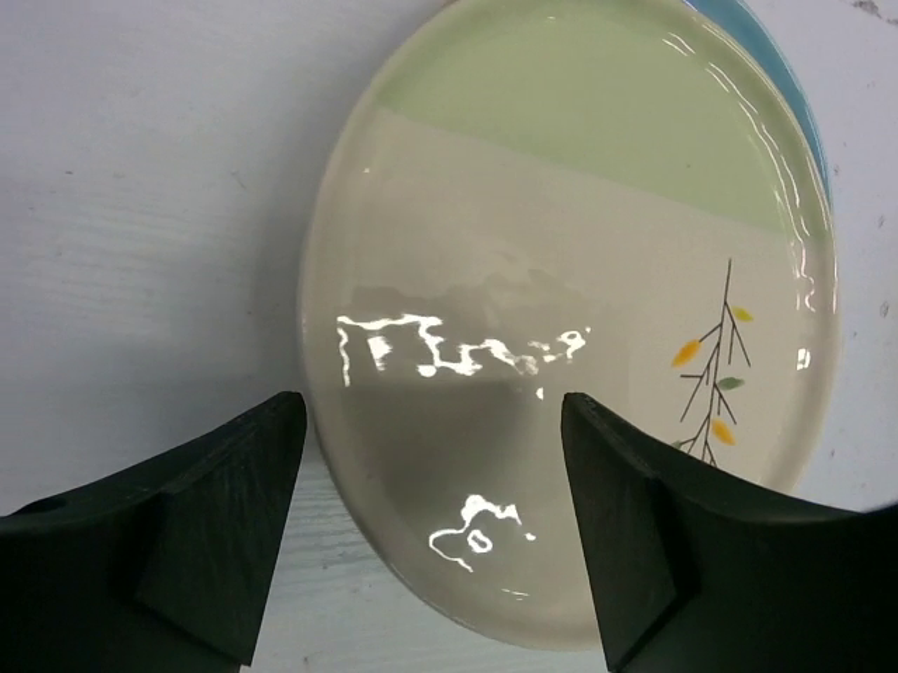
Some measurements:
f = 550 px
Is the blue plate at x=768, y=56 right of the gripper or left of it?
Right

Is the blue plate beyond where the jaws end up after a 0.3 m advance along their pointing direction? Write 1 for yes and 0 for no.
0

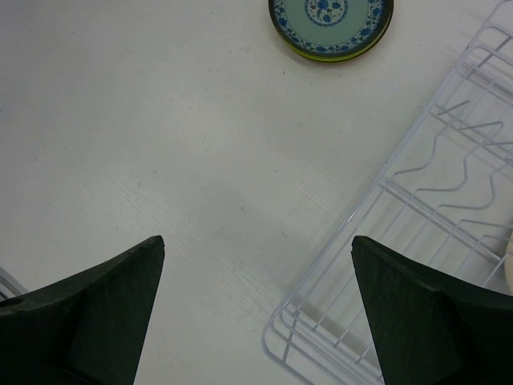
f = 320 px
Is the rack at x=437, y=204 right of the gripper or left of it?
Right

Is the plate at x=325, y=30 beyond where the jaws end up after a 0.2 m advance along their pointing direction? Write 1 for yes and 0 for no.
1

